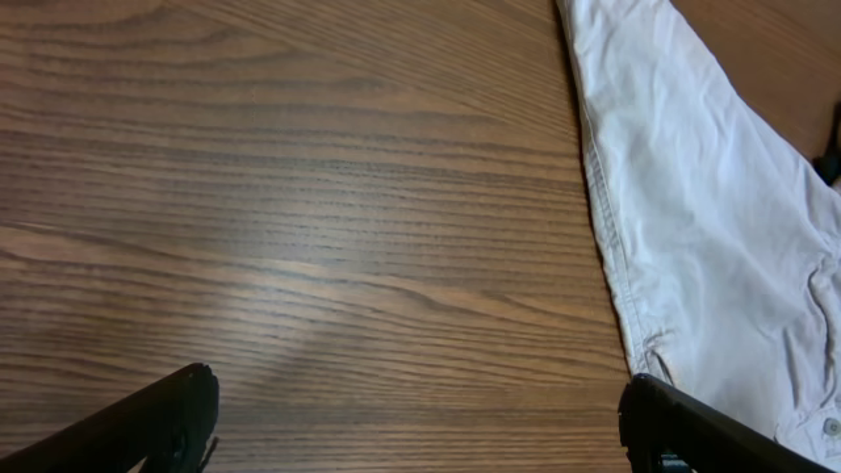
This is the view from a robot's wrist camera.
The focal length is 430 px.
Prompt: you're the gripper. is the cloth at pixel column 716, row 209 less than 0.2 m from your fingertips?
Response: no

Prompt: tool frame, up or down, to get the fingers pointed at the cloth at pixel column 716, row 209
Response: down

